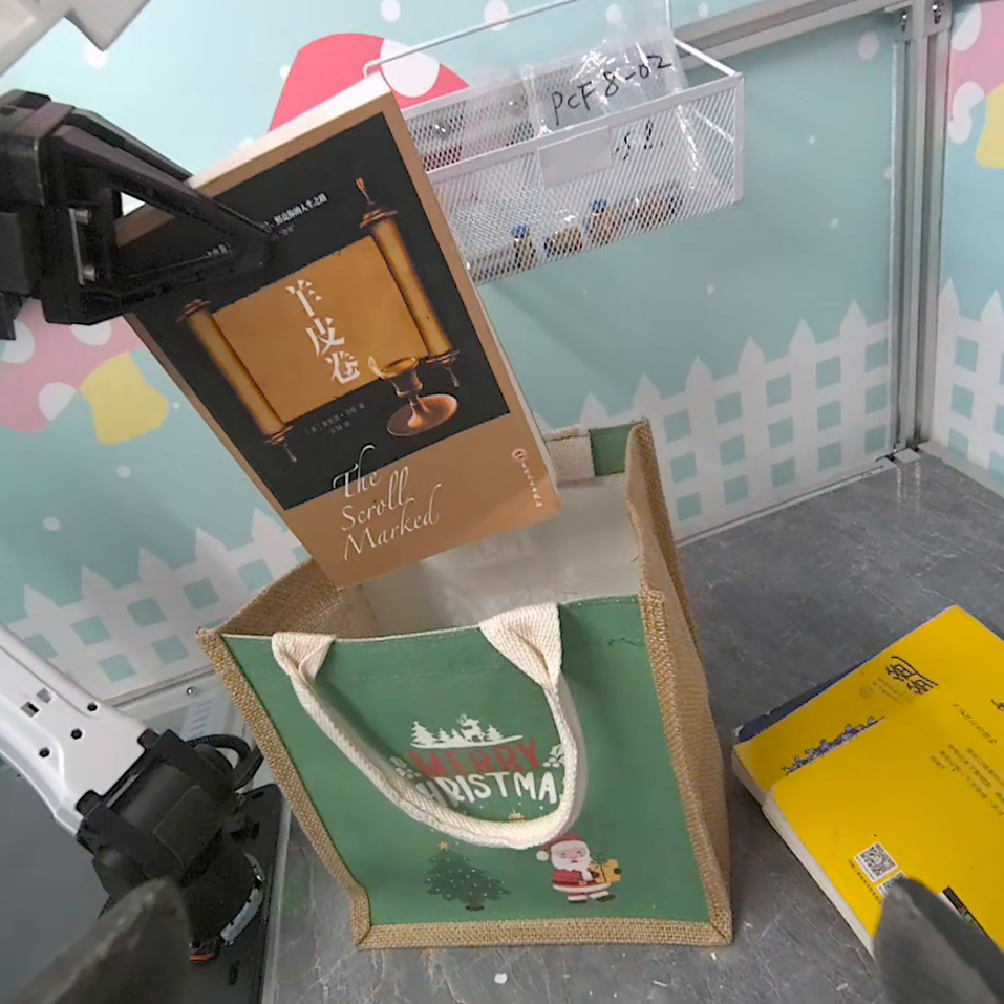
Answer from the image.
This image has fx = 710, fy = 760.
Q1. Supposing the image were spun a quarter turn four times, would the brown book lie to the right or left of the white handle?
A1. left

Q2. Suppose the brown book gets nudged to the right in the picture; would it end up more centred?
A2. yes

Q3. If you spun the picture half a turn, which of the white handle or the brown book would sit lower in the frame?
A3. the brown book

